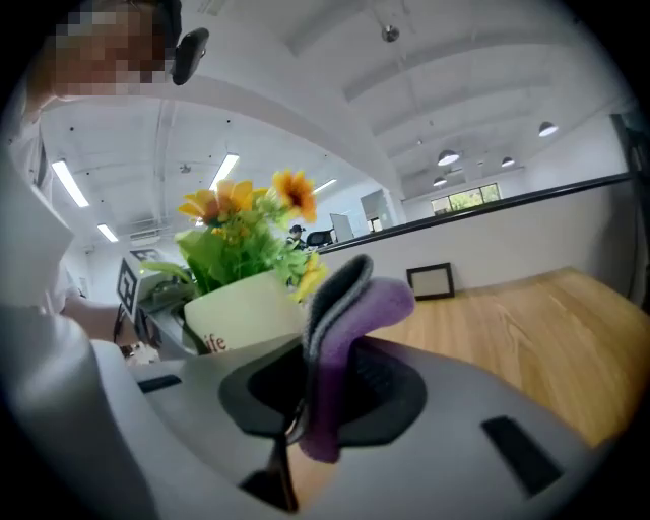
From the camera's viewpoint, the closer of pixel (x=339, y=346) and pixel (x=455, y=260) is pixel (x=339, y=346).
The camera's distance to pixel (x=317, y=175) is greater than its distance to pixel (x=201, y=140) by 283.1cm.
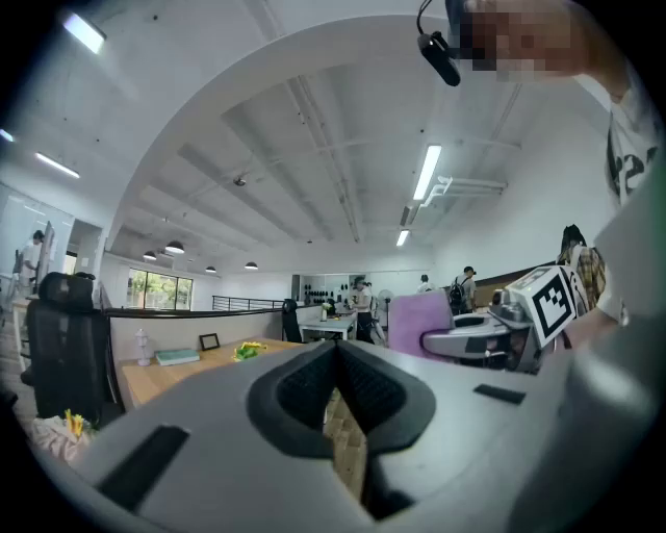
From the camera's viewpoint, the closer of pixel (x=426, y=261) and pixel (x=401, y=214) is pixel (x=401, y=214).
